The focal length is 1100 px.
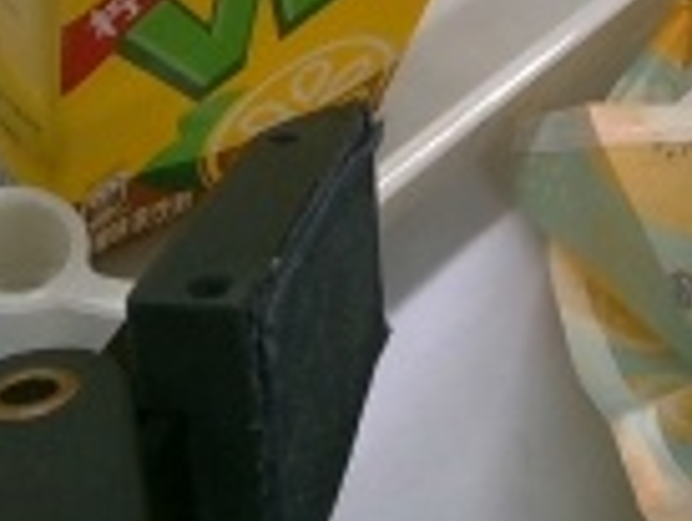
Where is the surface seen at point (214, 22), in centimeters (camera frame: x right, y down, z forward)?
(-1.6, -3.1, 14.4)

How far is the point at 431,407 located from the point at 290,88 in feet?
0.192

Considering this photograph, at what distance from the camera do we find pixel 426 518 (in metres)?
0.182

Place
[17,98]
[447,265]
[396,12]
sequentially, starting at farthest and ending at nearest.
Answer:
[447,265] → [396,12] → [17,98]

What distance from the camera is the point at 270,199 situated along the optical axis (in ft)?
0.287

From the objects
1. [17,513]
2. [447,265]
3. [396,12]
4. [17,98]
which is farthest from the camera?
[447,265]

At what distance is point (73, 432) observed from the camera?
7.1cm

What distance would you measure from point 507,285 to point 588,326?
2.7 cm

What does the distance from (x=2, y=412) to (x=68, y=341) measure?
0.253ft

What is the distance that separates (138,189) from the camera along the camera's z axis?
171 mm

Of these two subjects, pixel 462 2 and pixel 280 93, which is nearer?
pixel 280 93

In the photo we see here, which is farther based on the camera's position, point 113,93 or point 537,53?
point 537,53

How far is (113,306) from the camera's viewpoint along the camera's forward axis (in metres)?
0.146

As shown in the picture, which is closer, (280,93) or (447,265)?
(280,93)

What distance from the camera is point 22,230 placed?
15.1 cm

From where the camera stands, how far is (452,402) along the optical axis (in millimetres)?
190

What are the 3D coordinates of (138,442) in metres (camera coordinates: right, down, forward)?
(-0.012, 0.011, 0.071)

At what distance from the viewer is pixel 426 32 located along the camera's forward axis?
0.215 metres

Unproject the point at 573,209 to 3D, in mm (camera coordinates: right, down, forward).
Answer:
(38, -8, 180)

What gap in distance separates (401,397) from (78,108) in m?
0.076

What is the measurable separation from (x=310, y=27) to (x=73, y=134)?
3.7cm

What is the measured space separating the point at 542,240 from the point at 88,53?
0.100m

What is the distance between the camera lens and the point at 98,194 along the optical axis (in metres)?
0.165
